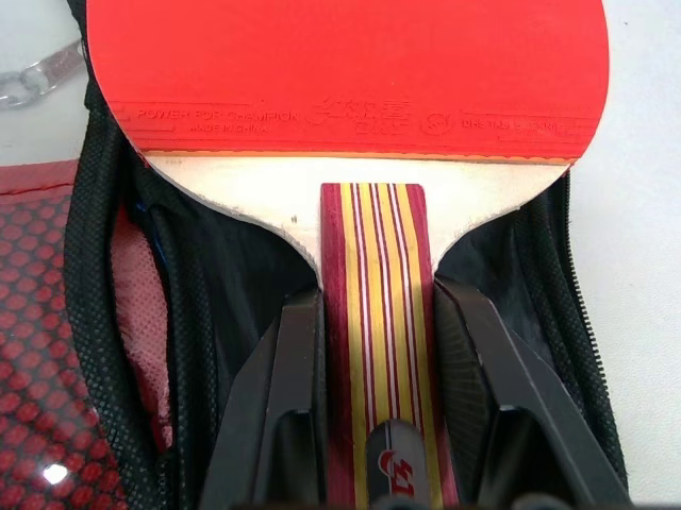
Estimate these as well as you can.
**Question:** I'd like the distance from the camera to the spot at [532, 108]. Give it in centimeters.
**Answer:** Roughly 11.2 cm.

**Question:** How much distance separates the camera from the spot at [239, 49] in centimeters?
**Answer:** Roughly 10.0 cm.

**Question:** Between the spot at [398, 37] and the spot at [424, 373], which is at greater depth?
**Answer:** The spot at [398, 37].

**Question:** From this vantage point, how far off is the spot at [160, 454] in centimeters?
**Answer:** Roughly 8.8 cm.

